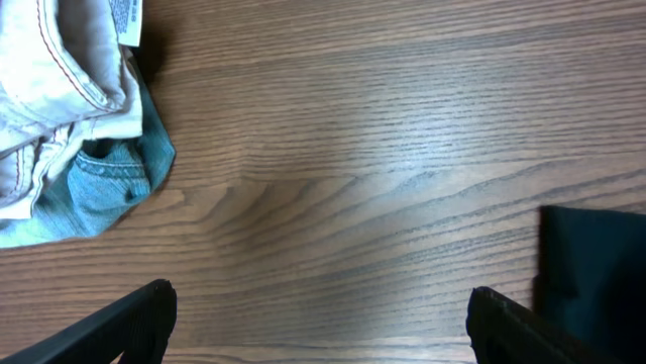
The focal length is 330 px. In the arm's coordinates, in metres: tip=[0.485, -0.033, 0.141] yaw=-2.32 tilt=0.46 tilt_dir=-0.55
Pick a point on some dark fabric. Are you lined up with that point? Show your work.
Dark fabric: at (590, 293)
Where the gripper would land: (341, 228)
Gap right in the picture ≈ 0.173 m
Gap up in the picture ≈ -0.040 m
Picture right, in the arm's axes = (cos(yaw), sin(yaw)) = (cos(-2.32), sin(-2.32)) = (-0.681, -0.732)
Picture up, in the arm's axes = (-sin(yaw), cos(yaw)) = (0.732, -0.681)
Move = gap right · picture right + gap up · picture up = 0.173 · (-0.681, -0.732) + (-0.040) · (0.732, -0.681) = (-0.147, -0.099) m
Target = tip + move = (0.485, -0.033) + (-0.147, -0.099) = (0.338, -0.132) m
Length of the move = √((-0.147)² + (-0.099)²) = 0.177 m
Lined up (within 0.02 m)? 0.177 ≥ 0.02, so no
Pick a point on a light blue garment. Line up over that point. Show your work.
Light blue garment: at (113, 175)
Where the gripper would land: (341, 228)
Gap right in the picture ≈ -0.136 m
Gap up in the picture ≈ 0.036 m
Picture right, in the arm's axes = (cos(yaw), sin(yaw)) = (cos(-2.32), sin(-2.32)) = (-0.681, -0.732)
Picture up, in the arm's axes = (-sin(yaw), cos(yaw)) = (0.732, -0.681)
Move = gap right · picture right + gap up · picture up = -0.136 · (-0.681, -0.732) + 0.036 · (0.732, -0.681) = (0.119, 0.075) m
Target = tip + move = (0.485, -0.033) + (0.119, 0.075) = (0.604, 0.042) m
Length of the move = √(0.119² + 0.075²) = 0.141 m
Lined up before moving (within 0.02 m)? 0.141 ≥ 0.02, so no
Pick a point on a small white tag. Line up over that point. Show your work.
Small white tag: at (124, 20)
Where the gripper would land: (341, 228)
Gap right in the picture ≈ -0.124 m
Gap up in the picture ≈ 0.125 m
Picture right, in the arm's axes = (cos(yaw), sin(yaw)) = (cos(-2.32), sin(-2.32)) = (-0.681, -0.732)
Picture up, in the arm's axes = (-sin(yaw), cos(yaw)) = (0.732, -0.681)
Move = gap right · picture right + gap up · picture up = -0.124 · (-0.681, -0.732) + 0.125 · (0.732, -0.681) = (0.176, 0.006) m
Target = tip + move = (0.485, -0.033) + (0.176, 0.006) = (0.661, -0.027) m
Length of the move = √(0.176² + 0.006²) = 0.176 m
Lined up before moving (within 0.02 m)? 0.176 ≥ 0.02, so no
